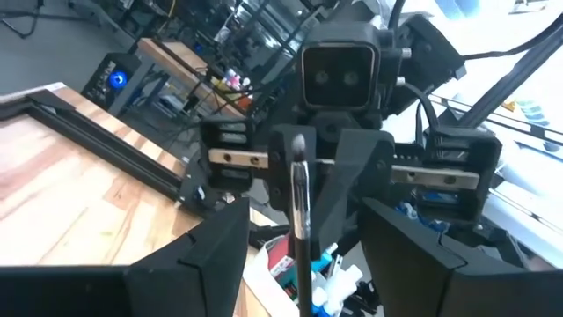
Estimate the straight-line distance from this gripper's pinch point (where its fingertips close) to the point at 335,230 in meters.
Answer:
0.03

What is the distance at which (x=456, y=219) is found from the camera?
0.17 m

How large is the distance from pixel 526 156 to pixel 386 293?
4648 mm

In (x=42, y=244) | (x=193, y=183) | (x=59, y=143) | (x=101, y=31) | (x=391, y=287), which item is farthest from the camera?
(x=101, y=31)

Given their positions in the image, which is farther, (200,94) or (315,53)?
(200,94)

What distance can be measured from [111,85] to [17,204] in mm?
1981

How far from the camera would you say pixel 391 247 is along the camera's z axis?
3.18 inches

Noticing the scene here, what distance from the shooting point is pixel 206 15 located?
3.67m

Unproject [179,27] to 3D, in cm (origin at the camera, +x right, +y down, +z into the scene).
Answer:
(-132.6, -171.2, 363.1)

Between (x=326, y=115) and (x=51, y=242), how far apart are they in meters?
0.39

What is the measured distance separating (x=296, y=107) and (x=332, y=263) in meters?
0.48

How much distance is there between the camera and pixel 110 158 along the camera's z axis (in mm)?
556

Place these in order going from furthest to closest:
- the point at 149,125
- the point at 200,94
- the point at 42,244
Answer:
the point at 149,125, the point at 200,94, the point at 42,244

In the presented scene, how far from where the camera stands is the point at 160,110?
2.60 metres

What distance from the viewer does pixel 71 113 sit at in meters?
0.56

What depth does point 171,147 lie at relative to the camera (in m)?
2.21

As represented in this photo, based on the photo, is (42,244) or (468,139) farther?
(42,244)

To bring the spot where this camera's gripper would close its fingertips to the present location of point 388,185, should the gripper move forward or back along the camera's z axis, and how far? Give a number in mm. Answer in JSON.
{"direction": "forward", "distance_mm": 49}

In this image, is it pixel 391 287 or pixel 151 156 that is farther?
pixel 151 156

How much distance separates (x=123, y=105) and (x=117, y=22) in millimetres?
2837

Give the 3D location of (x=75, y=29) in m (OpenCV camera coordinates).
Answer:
(-2.356, -1.491, 3.190)

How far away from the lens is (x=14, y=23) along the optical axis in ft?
7.66

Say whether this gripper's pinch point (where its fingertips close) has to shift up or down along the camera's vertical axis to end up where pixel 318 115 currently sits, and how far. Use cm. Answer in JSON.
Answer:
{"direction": "up", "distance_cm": 4.9}

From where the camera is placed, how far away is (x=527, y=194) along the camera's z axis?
12.394 feet

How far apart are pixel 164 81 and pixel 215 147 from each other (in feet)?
8.65

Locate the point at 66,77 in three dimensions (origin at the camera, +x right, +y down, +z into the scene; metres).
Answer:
(-1.763, -0.677, 2.291)

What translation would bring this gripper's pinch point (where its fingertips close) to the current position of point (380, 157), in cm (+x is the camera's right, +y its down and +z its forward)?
(4.3, -2.1, 4.6)
